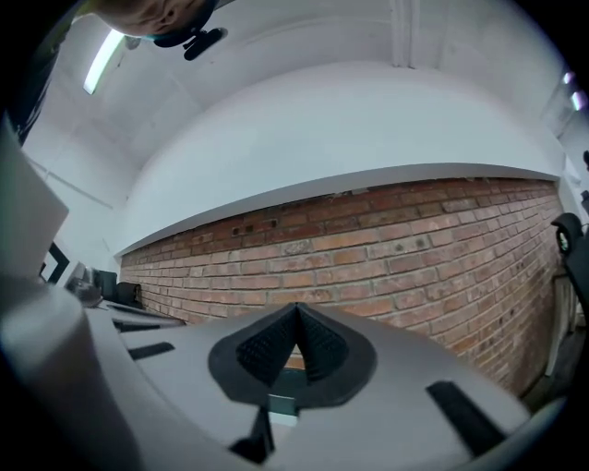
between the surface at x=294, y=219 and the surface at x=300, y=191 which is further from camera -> surface at x=294, y=219
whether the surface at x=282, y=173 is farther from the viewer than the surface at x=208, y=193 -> nope
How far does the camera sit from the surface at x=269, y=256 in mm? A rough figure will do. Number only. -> 540
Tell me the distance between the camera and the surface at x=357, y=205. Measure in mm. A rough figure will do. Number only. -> 497
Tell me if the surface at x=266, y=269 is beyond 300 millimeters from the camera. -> yep
